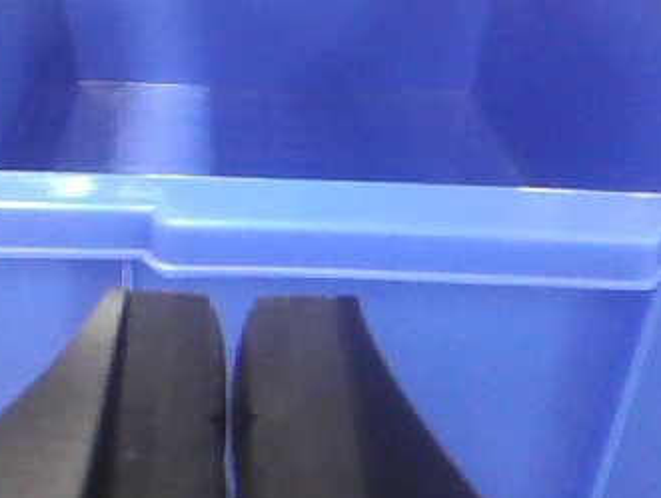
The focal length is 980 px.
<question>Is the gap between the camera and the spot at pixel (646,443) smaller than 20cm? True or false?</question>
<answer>False.</answer>
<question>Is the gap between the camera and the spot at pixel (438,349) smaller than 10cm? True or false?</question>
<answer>False.</answer>
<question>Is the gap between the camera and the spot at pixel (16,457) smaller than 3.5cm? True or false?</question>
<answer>False.</answer>
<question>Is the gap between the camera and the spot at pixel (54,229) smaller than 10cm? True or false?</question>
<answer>False.</answer>
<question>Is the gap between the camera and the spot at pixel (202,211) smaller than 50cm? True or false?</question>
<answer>True.</answer>
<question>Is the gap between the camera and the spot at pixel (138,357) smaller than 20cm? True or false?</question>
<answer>True.</answer>
